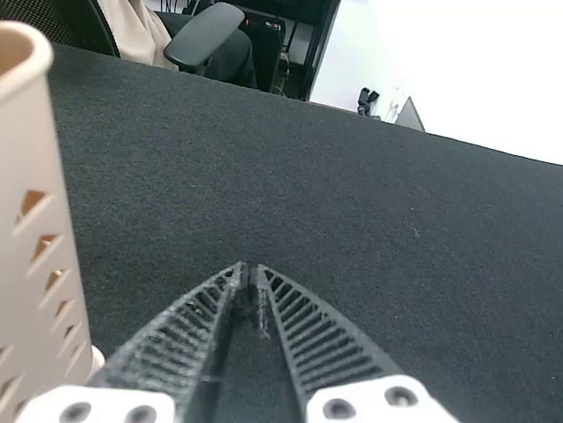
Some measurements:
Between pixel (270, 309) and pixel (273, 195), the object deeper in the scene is pixel (273, 195).
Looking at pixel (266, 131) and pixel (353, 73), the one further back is pixel (353, 73).
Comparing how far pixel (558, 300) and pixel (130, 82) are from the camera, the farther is pixel (130, 82).
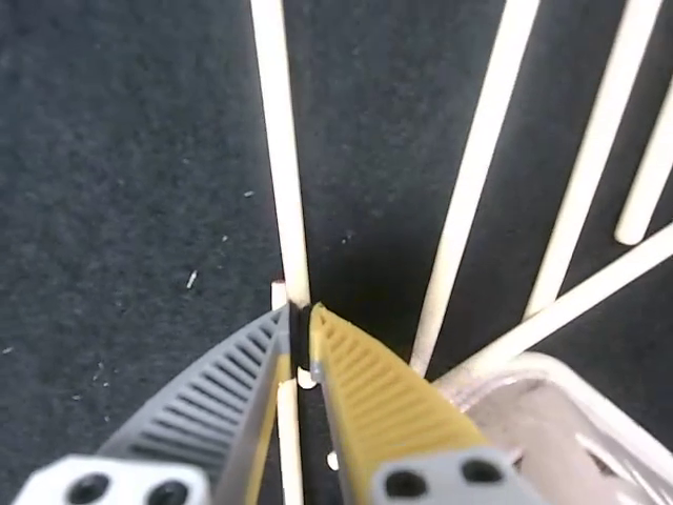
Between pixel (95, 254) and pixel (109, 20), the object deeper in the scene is pixel (95, 254).
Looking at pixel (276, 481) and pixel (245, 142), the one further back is pixel (276, 481).
